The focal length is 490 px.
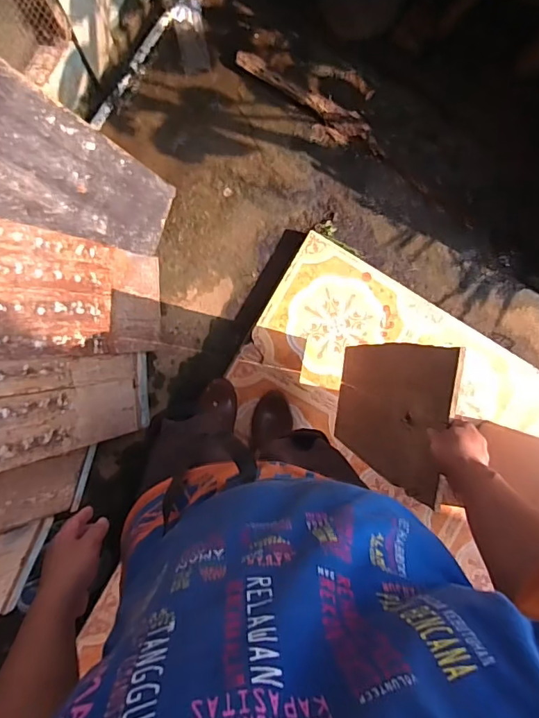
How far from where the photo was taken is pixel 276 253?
141.0cm

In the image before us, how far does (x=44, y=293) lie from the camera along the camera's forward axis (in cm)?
104.6

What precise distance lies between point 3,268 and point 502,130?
133.9 cm

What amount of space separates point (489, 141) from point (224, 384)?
3.413 feet

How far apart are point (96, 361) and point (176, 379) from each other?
0.827 feet

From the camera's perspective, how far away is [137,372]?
1.354m

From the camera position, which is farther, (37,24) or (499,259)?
(499,259)

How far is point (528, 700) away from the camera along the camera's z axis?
22.0 centimetres

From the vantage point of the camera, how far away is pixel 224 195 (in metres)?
1.404

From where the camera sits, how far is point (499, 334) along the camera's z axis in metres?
1.513

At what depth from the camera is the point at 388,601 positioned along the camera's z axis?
1.071ft

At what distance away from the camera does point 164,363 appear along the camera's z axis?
1406 mm

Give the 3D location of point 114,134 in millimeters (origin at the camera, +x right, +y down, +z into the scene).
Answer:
(-425, -618, 1327)

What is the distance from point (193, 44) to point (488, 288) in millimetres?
1130

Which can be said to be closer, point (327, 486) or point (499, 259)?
point (327, 486)

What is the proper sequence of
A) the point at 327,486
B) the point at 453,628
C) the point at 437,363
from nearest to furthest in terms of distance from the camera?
the point at 453,628 → the point at 327,486 → the point at 437,363

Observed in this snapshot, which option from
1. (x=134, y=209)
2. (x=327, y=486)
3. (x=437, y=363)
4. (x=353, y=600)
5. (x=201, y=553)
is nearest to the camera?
(x=353, y=600)

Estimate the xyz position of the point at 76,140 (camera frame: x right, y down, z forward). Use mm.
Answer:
(-415, -474, 1046)

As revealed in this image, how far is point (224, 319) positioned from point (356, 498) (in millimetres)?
1028

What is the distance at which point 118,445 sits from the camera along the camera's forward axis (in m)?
1.418

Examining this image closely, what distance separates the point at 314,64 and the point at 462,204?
612mm

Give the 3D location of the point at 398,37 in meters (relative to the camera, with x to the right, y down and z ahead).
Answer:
(0.362, -0.905, 1.322)
